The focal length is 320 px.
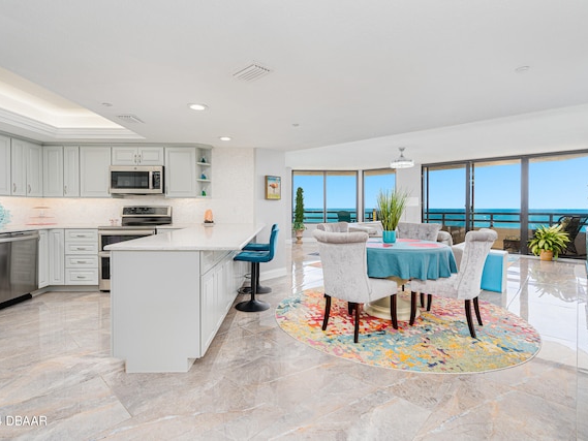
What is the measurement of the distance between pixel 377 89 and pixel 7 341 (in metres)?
3.96

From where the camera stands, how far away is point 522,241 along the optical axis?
7.55 metres

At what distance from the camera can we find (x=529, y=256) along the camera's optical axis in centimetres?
741

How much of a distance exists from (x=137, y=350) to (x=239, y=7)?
2352 millimetres

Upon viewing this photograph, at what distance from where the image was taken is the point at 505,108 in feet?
10.4

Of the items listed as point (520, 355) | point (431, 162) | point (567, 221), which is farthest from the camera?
point (431, 162)

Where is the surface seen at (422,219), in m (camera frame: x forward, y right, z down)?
(9.20, 3.71, -0.03)

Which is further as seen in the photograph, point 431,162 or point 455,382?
point 431,162

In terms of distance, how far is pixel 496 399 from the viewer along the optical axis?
6.54 feet

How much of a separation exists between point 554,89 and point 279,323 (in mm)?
3235

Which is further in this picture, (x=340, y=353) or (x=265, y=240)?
(x=265, y=240)

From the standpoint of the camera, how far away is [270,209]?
5481mm

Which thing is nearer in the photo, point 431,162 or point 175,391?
point 175,391

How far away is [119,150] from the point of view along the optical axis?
4.82 metres

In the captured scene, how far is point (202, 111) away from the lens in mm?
3267

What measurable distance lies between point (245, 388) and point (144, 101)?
2.64 meters

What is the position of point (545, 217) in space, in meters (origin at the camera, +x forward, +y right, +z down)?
(7.44, 5.88, -0.07)

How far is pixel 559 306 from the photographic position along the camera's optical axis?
3.80 metres

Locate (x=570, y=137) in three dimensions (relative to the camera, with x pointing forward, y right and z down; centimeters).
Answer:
(565, 493, -147)

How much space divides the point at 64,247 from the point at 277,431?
428cm

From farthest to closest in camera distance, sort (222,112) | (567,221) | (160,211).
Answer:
1. (567,221)
2. (160,211)
3. (222,112)

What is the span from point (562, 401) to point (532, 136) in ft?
17.0

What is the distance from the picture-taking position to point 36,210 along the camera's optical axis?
4.86m
